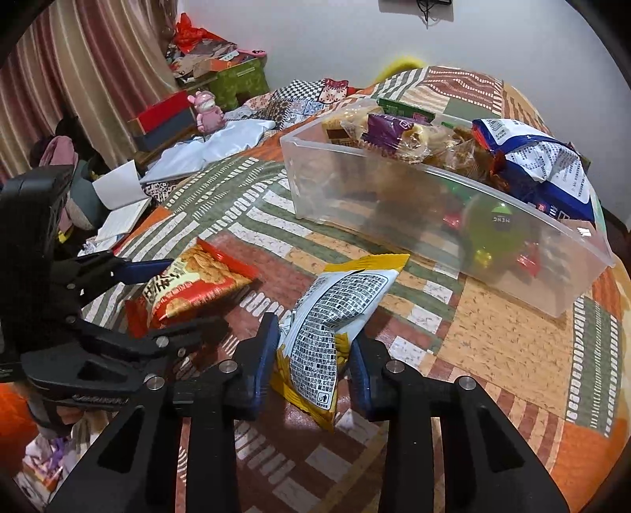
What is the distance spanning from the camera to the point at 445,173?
0.374 ft

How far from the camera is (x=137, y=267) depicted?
161 mm

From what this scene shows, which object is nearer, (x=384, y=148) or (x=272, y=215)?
(x=384, y=148)

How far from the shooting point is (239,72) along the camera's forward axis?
1164mm

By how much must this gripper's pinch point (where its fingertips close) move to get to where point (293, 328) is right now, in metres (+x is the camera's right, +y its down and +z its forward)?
(-0.008, -0.007, -0.024)

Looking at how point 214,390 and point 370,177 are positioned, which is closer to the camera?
point 214,390

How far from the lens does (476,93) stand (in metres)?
0.33

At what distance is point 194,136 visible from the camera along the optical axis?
0.84 metres

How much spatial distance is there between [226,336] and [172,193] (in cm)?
25.7

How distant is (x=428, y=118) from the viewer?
180mm

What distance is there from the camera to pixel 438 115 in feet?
0.66

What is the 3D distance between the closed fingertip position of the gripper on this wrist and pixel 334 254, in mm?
68

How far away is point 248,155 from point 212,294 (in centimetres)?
24.2

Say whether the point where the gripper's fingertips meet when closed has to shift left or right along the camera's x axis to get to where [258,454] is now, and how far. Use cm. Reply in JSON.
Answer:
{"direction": "left", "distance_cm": 2.7}

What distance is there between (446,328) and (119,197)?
858mm

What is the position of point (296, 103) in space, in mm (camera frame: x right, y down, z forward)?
(-46, -632, 831)

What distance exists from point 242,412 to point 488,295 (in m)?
0.17

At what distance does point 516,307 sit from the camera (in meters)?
0.13

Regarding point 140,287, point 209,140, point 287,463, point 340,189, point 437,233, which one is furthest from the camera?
point 209,140

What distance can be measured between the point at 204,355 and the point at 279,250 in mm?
98

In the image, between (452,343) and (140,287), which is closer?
(452,343)

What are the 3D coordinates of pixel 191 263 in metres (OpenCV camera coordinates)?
(-0.084, 0.001, 0.162)

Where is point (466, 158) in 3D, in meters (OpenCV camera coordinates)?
(0.123, -0.081, 0.148)

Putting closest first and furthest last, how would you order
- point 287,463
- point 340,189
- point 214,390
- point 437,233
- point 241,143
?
point 214,390
point 287,463
point 437,233
point 340,189
point 241,143

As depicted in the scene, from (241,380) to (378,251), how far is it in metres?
0.14

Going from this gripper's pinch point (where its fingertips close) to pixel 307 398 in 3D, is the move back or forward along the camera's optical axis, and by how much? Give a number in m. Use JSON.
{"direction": "back", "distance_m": 0.039}

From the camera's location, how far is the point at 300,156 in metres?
0.17
